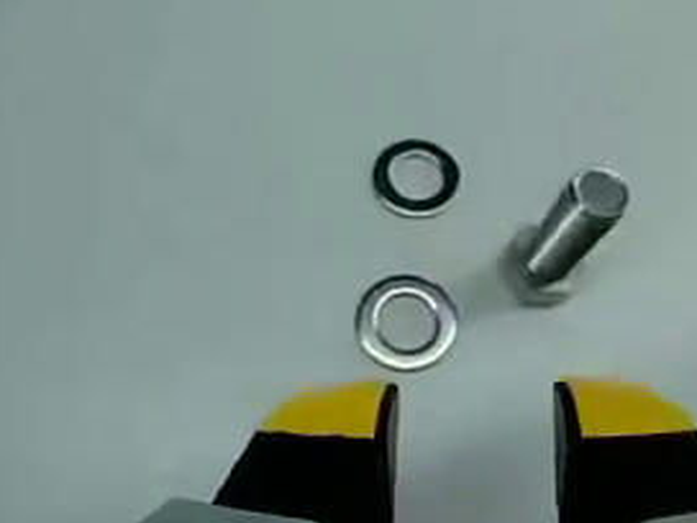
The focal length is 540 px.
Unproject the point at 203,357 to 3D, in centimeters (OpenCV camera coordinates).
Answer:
(-5.6, 3.8, 20.1)

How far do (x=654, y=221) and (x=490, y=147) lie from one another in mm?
82

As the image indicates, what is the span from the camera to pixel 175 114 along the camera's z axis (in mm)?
239

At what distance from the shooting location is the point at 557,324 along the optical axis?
0.659 feet

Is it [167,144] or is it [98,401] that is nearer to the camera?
[98,401]

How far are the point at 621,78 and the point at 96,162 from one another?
10.42 inches

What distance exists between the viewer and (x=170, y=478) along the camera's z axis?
18.5 cm

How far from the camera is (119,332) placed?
8.04 inches

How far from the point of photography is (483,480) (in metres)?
0.18

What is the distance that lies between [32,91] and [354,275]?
19.9cm

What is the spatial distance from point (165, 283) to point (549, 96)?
0.20m

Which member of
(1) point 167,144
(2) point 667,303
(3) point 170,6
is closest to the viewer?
(2) point 667,303

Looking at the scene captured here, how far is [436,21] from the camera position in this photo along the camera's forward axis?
0.26m

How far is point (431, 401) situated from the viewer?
193 millimetres

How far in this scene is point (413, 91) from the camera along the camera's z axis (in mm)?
241

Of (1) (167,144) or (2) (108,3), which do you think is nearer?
(1) (167,144)

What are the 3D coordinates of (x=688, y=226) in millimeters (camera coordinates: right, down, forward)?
(152, -10, 212)

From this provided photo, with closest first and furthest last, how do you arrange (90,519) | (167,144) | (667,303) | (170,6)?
1. (90,519)
2. (667,303)
3. (167,144)
4. (170,6)

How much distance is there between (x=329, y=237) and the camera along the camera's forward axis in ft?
0.71

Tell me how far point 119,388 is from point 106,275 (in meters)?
0.05

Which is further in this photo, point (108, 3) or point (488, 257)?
point (108, 3)

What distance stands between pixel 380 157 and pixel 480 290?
7.0 centimetres

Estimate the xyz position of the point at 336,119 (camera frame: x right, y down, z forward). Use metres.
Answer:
(-0.006, -0.063, 0.237)
